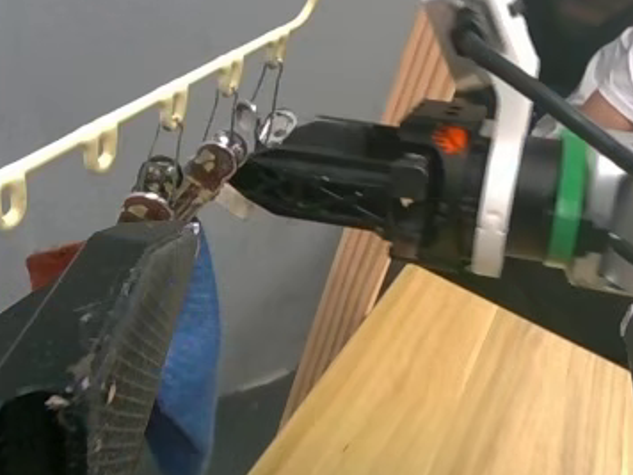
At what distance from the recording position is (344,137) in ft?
0.88

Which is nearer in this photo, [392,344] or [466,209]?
[466,209]

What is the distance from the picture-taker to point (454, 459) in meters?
0.51

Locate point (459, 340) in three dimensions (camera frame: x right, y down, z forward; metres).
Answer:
(0.131, 0.094, 0.631)

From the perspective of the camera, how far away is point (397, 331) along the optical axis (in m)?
0.64

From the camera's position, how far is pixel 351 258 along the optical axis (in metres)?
0.70

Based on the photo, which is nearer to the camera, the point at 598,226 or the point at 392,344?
the point at 598,226

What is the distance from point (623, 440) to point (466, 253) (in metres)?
0.37

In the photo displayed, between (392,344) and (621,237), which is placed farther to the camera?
(392,344)

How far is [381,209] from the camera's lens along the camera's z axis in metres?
0.26

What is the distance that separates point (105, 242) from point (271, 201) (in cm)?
18.9

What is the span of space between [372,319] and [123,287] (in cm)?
58.6

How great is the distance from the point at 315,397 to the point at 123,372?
49.8 centimetres

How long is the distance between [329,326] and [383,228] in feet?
1.71

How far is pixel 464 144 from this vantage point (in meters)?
0.25

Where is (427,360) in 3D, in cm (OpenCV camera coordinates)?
(9.8, 10.8, 60.9)

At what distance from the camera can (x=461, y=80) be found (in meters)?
0.25

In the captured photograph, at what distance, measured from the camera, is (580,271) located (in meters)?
0.24

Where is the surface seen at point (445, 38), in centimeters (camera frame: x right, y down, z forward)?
(4.3, -6.6, 23.1)

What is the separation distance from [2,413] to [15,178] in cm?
12.7

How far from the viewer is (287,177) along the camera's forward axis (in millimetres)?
263
